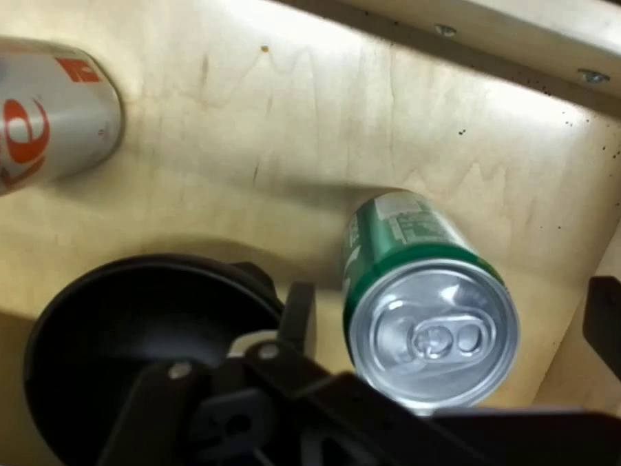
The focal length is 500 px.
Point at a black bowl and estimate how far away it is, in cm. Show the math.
Pixel: (138, 324)
Opposite edges: (32, 417), (225, 264)
Apparent size = √((225 - 32)² + (417 - 264)²) = 246 px
True size ≈ 10.4 cm
Depth = focal length · true size / apparent size = 500 · 10.4 / 246 = 21.1 cm
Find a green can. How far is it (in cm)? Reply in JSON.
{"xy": [437, 338], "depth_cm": 15.8}
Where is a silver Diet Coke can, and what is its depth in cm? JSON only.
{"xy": [42, 125], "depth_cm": 17.2}
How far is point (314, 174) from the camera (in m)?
0.24
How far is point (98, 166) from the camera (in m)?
0.24
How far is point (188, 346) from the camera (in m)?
0.23
